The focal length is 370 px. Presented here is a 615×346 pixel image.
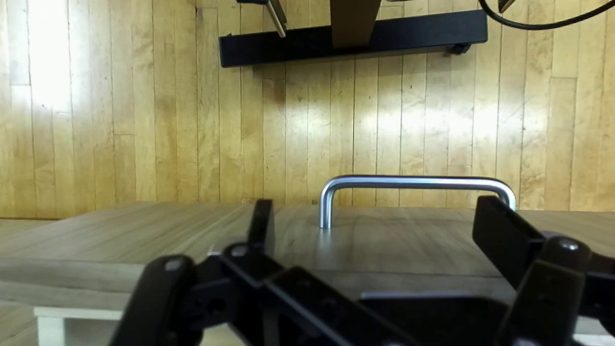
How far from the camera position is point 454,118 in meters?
0.919

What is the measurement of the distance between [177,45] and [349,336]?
1.014m

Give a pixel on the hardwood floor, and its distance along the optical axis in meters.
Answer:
(300,134), 0.949 meters

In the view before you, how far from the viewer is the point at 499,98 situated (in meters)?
0.907

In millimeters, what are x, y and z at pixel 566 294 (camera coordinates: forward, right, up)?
(84, 58, -27)

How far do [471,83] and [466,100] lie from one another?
1.70 inches

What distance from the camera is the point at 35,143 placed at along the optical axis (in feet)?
3.301

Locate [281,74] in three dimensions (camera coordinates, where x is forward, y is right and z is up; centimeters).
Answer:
(94.1, -6.7, 25.1)

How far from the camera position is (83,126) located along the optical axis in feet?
3.252

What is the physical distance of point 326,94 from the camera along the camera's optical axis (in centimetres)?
93.7

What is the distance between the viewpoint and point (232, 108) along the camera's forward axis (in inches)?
37.66

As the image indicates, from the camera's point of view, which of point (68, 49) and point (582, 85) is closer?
point (582, 85)

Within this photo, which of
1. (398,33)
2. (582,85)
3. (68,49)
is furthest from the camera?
(68,49)

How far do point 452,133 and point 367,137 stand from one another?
0.209 metres

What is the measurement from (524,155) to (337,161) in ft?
1.501

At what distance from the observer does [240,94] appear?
0.953m

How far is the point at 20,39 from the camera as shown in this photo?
3.247ft

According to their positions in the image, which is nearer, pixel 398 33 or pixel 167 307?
pixel 167 307
